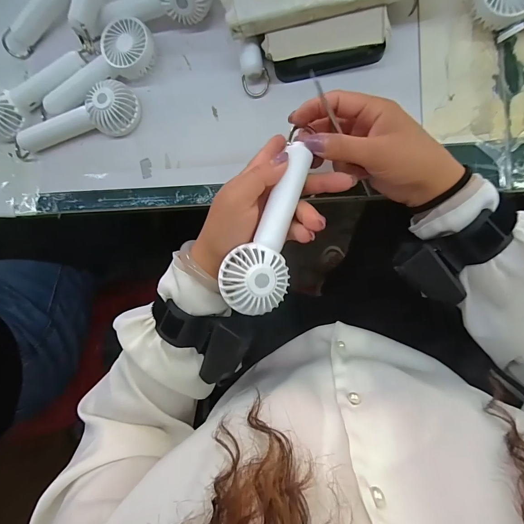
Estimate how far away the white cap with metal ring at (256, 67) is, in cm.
33.8
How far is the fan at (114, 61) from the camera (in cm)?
36.0
